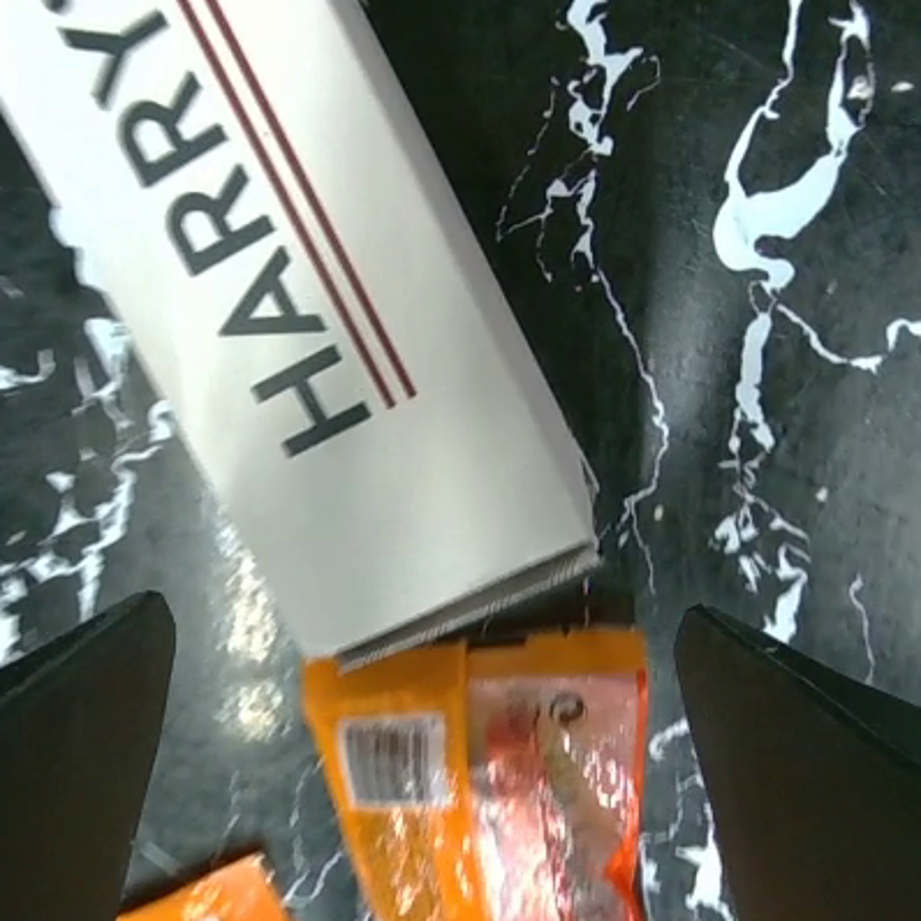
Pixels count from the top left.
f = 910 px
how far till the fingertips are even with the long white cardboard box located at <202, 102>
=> about 5.8 centimeters
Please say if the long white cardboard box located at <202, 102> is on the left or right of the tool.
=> left
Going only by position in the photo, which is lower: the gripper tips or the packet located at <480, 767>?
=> the packet located at <480, 767>
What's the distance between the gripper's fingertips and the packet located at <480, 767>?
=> about 4.6 centimeters
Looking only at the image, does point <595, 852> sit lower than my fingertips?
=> yes
